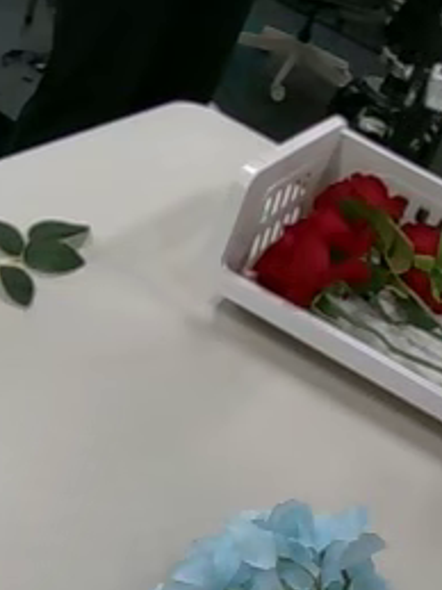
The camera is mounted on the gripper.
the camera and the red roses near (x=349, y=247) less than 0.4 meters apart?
No
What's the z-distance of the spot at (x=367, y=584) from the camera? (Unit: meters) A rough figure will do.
The distance from the camera to the spot at (x=367, y=584) is 0.52 meters.
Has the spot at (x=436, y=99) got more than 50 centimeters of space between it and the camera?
Yes
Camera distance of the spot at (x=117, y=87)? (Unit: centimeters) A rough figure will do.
Along the camera's viewing axis, the spot at (x=117, y=87) is 156 centimeters out.
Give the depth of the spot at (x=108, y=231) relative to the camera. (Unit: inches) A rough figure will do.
From the viewpoint of this photo, the spot at (x=108, y=231) is 34 inches away.
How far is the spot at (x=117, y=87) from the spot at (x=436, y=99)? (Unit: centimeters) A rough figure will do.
The distance from the spot at (x=117, y=87) to the spot at (x=436, y=99) is 97 centimeters.
